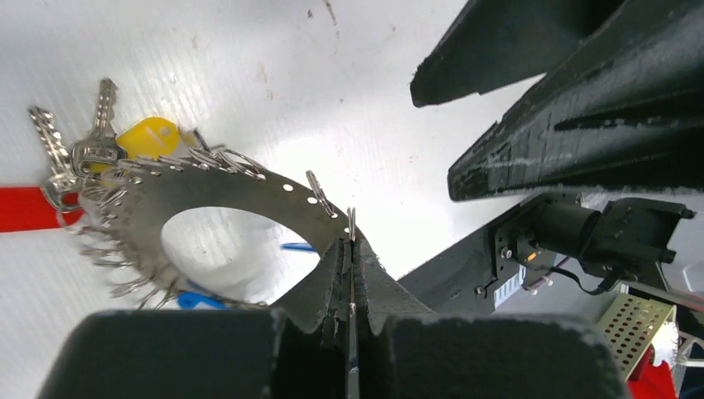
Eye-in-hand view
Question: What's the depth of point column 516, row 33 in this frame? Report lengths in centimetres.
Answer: Close to 13.1 centimetres.

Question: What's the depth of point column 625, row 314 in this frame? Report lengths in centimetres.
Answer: It's about 64.7 centimetres away.

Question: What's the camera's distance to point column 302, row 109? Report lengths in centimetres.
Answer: About 24.8 centimetres.

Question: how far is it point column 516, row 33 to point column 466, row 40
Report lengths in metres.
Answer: It comes to 0.018 metres.

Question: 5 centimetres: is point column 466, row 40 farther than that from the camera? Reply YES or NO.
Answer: YES

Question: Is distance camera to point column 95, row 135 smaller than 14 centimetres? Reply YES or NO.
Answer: NO

